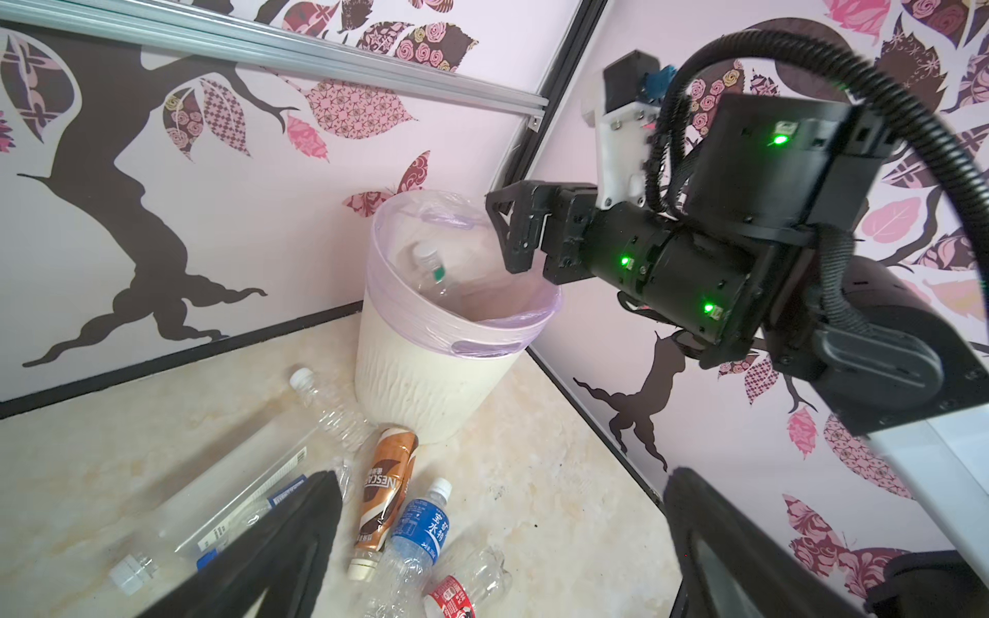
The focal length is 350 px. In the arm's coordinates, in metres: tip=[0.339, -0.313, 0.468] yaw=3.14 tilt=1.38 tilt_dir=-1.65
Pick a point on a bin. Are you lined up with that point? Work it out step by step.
Bin: pixel (428, 385)
Spot straight below the gripper: below the image
Error right in the image ≈ 0.019 m
Error up in the image ≈ 0.236 m
Image right, in the arm's axes = (cos(yaw), sin(yaw)) = (cos(3.14), sin(3.14)) = (-1.000, 0.002)
Image up, in the arm's axes = (-sin(yaw), cos(yaw)) = (-0.002, -1.000)
Move = error right × image right + error up × image up = 0.019 × (-1.000, 0.002) + 0.236 × (-0.002, -1.000) = (-0.019, -0.236) m
Goal = tip + move = (0.339, -0.313) + (-0.019, -0.236) = (0.320, -0.549) m
Distance to move = √((-0.019)² + (-0.236)²) = 0.237 m
Lined up (within 0.02 m)? 0.237 ≥ 0.02, so no
